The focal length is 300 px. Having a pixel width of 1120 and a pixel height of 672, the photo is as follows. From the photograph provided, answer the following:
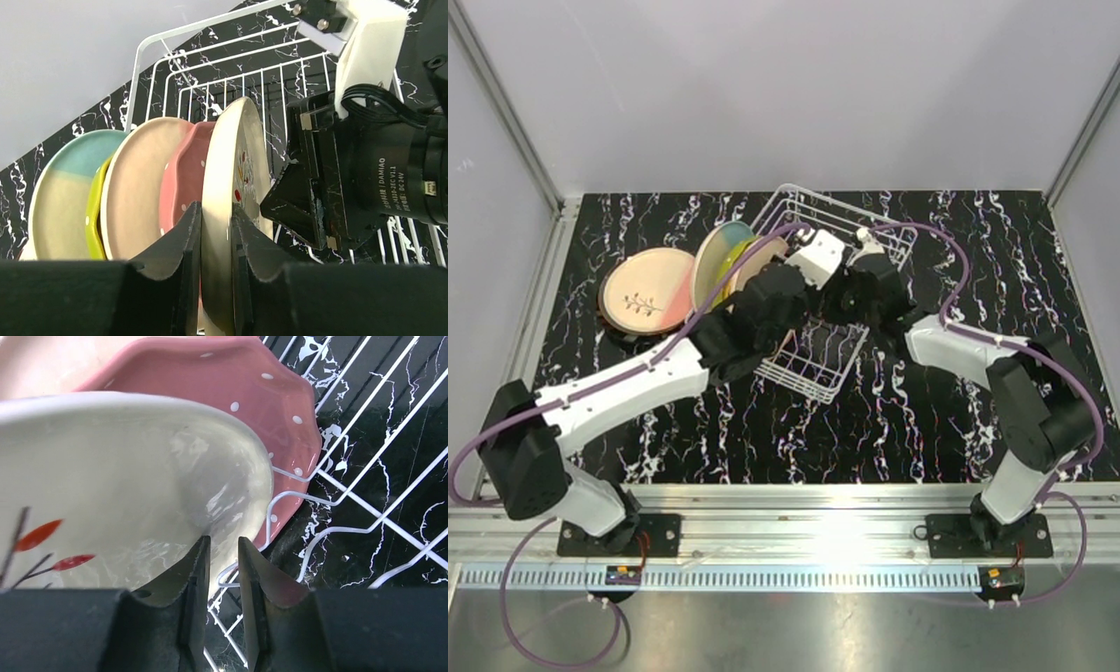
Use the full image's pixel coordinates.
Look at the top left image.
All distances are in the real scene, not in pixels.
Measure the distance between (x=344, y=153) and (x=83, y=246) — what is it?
0.243 m

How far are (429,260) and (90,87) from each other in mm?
587

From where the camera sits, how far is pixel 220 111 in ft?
1.586

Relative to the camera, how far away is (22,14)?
16.78 inches

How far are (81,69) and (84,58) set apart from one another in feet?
0.071

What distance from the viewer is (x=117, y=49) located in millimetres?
530

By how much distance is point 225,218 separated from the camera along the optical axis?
0.408 feet

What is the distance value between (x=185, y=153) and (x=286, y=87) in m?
0.268

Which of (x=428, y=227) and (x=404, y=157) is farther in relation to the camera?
(x=428, y=227)

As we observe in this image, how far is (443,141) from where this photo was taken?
0.455 ft

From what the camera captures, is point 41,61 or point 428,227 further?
point 41,61

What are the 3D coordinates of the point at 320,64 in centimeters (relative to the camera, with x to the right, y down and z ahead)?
(14.3, -15.4, 45.0)

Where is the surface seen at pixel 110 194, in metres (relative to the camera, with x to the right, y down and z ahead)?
(-0.090, 0.021, 0.235)

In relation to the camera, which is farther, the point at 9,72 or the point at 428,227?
the point at 9,72

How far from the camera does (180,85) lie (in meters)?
0.535

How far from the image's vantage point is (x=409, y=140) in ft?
0.492

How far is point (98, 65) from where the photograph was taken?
1.766 ft

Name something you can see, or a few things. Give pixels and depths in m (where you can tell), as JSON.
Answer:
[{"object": "cream-blue plate", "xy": [59, 192], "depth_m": 0.275}, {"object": "red sprig motif", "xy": [238, 194]}, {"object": "pink dotted plate", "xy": [191, 150], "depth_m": 0.260}, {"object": "plain peach plate", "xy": [140, 176], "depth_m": 0.261}, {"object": "yellow-green plate", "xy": [94, 217], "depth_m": 0.242}]
